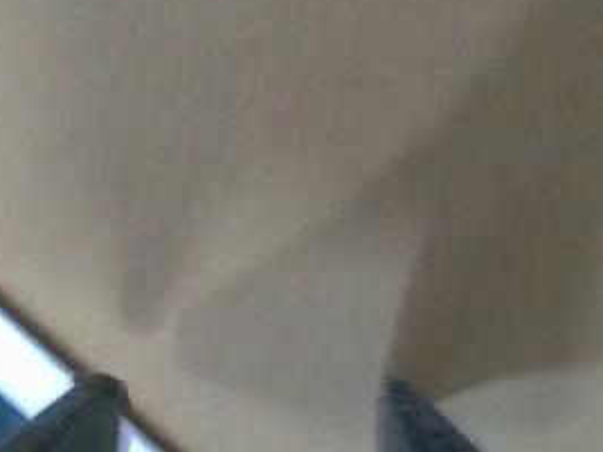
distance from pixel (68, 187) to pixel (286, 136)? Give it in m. 0.036 metres.
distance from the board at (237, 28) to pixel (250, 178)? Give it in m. 0.022 metres.
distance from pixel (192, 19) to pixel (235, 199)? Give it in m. 0.027 metres.
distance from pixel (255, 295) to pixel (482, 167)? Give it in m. 0.040 metres.
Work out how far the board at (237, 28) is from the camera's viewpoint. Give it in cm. 12.9 centimetres.
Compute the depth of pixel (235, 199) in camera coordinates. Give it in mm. 142 millimetres.
